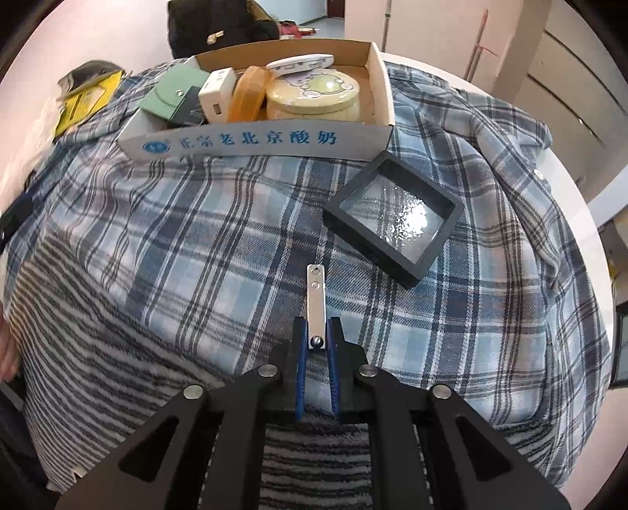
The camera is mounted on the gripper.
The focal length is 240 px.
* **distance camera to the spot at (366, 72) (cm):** 22
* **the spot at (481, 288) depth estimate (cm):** 13
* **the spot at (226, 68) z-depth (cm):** 16
